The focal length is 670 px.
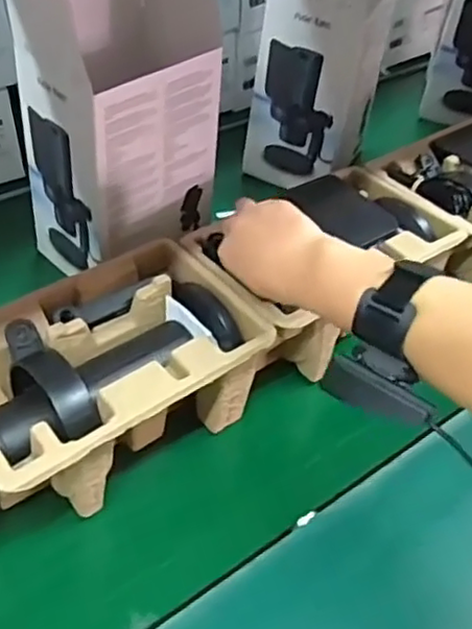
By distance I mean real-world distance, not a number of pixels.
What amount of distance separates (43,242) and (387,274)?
1.324ft

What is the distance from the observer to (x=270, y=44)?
2.408ft

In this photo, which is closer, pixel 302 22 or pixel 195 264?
pixel 195 264

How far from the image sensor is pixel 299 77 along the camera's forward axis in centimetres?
74.3

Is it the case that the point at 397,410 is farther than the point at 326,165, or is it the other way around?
the point at 326,165

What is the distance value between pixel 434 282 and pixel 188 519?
295 millimetres

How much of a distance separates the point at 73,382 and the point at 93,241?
192 millimetres

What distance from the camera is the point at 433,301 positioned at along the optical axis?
394mm

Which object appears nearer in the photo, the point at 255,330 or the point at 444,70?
the point at 255,330

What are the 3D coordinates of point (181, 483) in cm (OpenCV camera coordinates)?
(-4.6, 13.9, 56.3)

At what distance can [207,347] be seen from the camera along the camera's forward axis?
496 millimetres

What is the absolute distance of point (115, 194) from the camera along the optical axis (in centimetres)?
58.0

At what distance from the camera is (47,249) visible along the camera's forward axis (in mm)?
689

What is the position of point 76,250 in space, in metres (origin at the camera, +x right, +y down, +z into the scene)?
(-0.157, -0.063, 0.652)

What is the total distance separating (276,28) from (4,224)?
37.7 centimetres

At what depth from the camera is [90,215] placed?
1.962ft

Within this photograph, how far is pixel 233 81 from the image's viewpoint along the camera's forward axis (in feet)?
2.976

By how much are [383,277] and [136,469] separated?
26.2cm

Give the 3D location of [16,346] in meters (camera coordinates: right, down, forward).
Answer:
(-0.161, 0.024, 0.486)

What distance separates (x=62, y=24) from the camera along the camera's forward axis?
47.6 cm

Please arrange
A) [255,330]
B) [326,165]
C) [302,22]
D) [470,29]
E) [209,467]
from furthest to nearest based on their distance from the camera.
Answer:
1. [470,29]
2. [326,165]
3. [302,22]
4. [209,467]
5. [255,330]

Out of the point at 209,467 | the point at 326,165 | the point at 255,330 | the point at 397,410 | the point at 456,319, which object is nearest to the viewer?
the point at 456,319

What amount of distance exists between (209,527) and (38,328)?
223 millimetres
